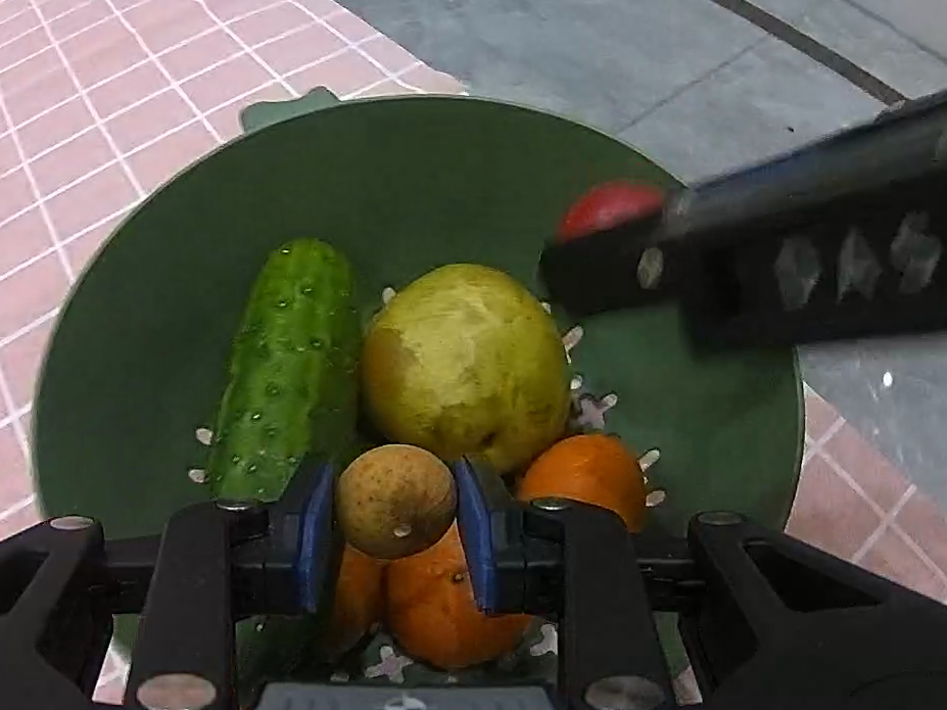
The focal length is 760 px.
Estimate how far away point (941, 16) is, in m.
0.982
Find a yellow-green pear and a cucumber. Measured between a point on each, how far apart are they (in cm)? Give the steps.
Yellow-green pear: at (467, 367), depth ≈ 20.2 cm
Cucumber: at (288, 372), depth ≈ 19.1 cm
Difference across the image ≈ 4.6 cm
Depth difference = 20.2 - 19.1 = 1.1 cm
Total distance = sqrt(difference across the image^2 + depth difference^2) = sqrt(4.6^2 + 1.1^2) = 4.7 cm
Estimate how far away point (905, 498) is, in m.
0.221
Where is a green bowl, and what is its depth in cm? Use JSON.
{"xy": [155, 326], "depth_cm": 22.5}
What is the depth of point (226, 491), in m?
0.164
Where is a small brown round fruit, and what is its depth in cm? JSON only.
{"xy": [397, 502], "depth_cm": 13.8}
